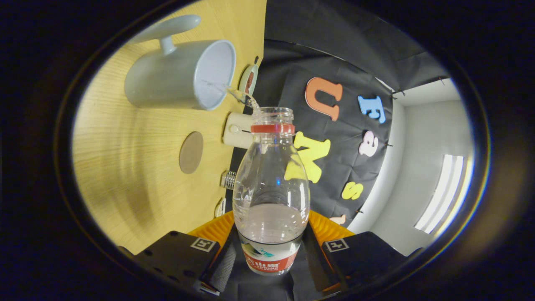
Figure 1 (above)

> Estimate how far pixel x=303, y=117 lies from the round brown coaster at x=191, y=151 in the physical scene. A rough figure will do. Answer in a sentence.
The estimated distance from pixel x=303, y=117 to the round brown coaster at x=191, y=151 is 29 inches.
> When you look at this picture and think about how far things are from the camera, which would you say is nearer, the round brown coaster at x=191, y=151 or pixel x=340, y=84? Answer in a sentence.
From the camera's viewpoint, the closer of the round brown coaster at x=191, y=151 and pixel x=340, y=84 is the round brown coaster at x=191, y=151.
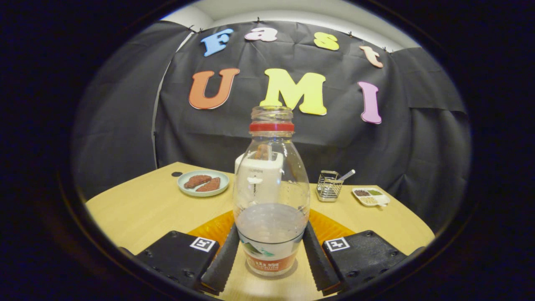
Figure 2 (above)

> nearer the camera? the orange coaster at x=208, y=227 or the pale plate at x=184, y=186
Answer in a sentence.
The nearer to the camera, of the orange coaster at x=208, y=227 and the pale plate at x=184, y=186, is the orange coaster.
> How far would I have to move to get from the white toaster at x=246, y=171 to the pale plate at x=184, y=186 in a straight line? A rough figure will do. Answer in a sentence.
The direct distance between the white toaster at x=246, y=171 and the pale plate at x=184, y=186 works out to 17 inches.
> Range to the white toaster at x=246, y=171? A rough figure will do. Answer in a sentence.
The distance from the camera to the white toaster at x=246, y=171 is 4 inches.
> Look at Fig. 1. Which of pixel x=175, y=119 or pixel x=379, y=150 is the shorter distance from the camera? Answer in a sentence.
Comparing pixel x=175, y=119 and pixel x=379, y=150, the smaller distance from the camera belongs to pixel x=175, y=119.
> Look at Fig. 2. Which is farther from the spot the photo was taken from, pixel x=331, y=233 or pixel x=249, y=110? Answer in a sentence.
Out of pixel x=331, y=233 and pixel x=249, y=110, the one further from the camera is pixel x=249, y=110.
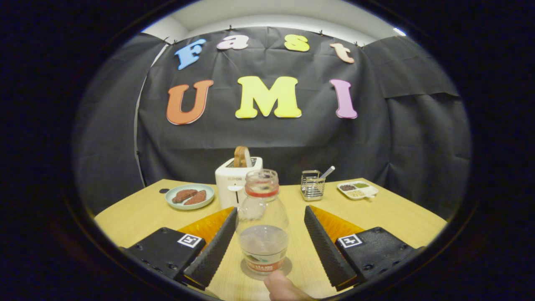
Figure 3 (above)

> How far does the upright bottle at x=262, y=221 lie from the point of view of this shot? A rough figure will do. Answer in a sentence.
The scene depth at the upright bottle at x=262, y=221 is 5 inches.
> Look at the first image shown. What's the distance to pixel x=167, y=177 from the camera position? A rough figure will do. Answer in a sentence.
The estimated depth of pixel x=167, y=177 from the camera is 7 inches.
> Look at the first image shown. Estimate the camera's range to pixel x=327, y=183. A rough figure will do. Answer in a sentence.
In camera coordinates, pixel x=327, y=183 has a depth of 39 inches.
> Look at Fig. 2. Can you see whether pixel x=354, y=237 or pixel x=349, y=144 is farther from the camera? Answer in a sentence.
Of pixel x=354, y=237 and pixel x=349, y=144, the camera is farther from pixel x=349, y=144.
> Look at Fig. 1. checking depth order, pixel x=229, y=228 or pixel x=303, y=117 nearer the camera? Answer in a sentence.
Between pixel x=229, y=228 and pixel x=303, y=117, the one that comes first in depth is pixel x=229, y=228.
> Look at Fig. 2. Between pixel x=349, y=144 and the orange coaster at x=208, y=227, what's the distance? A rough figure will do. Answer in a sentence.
The segment joining pixel x=349, y=144 and the orange coaster at x=208, y=227 has a length of 28 inches.
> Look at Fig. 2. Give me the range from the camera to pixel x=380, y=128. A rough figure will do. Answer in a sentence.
The distance from the camera to pixel x=380, y=128 is 24 inches.
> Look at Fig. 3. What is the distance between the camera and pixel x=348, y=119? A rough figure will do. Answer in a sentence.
Pixel x=348, y=119 lies at roughly 27 inches from the camera.
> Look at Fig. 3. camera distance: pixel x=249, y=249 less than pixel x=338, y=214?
yep
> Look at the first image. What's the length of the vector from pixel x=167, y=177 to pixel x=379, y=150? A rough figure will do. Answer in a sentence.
Pixel x=379, y=150 lies at a distance from pixel x=167, y=177 of about 61 inches.
